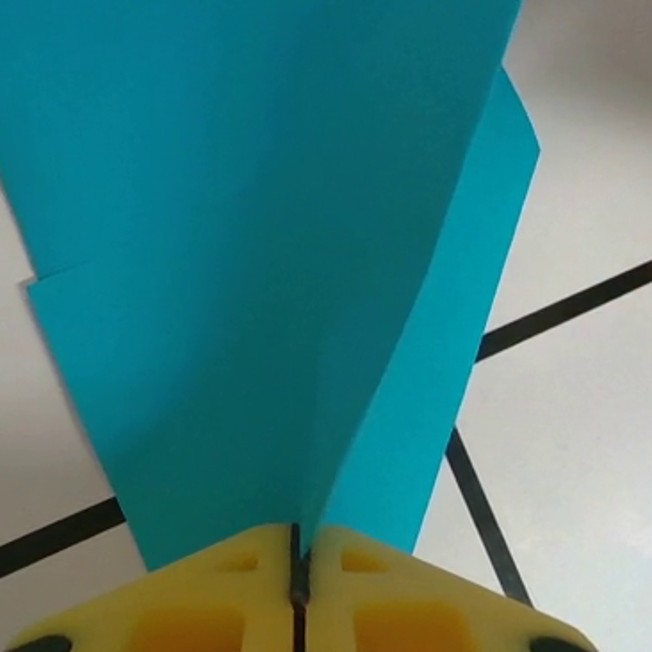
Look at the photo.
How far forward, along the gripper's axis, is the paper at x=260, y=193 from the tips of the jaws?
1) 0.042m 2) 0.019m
1) 0.042m
